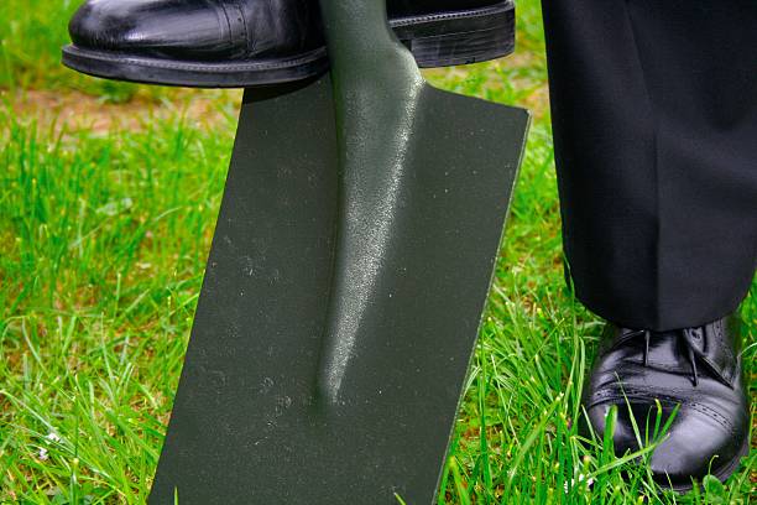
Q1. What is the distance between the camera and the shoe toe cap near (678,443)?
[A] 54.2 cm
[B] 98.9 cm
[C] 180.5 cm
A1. B

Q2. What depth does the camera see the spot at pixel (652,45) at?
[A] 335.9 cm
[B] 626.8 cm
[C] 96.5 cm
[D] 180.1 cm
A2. C

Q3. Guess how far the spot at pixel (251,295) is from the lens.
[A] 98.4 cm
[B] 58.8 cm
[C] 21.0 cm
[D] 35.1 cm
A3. A

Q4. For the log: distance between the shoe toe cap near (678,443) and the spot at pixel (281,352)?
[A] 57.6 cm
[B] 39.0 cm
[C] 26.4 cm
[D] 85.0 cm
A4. C

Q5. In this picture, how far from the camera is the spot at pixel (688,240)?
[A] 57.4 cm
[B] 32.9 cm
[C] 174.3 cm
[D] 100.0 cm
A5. D

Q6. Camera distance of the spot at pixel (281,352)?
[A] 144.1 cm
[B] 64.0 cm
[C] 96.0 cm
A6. C

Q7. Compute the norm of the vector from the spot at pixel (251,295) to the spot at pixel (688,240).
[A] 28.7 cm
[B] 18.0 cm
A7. A

